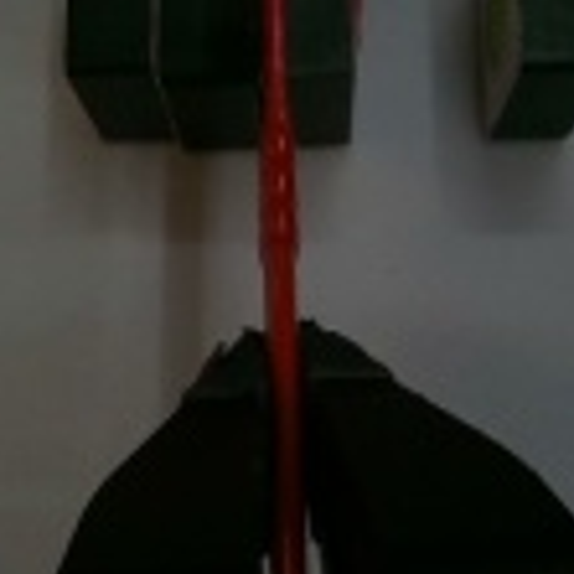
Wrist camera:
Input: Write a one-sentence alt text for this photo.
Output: A thin red rod runs between two black gripper fingers above a pale surface, with dark green blocks at the top.
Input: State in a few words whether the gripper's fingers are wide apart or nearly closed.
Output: Nearly closed
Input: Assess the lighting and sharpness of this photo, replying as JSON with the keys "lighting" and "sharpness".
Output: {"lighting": "dim", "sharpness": "soft"}
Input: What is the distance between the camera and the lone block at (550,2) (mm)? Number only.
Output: 176
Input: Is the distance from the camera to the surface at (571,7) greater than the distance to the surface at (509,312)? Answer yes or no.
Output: No
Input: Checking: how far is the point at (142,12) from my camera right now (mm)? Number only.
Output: 179
